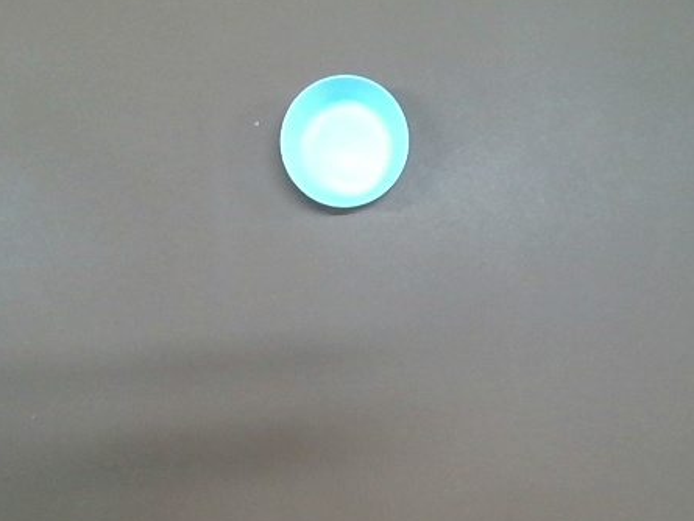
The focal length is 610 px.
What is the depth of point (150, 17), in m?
0.588
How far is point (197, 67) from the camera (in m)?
0.594
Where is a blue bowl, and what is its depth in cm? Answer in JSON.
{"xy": [342, 139], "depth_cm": 60.0}
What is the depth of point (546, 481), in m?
0.644
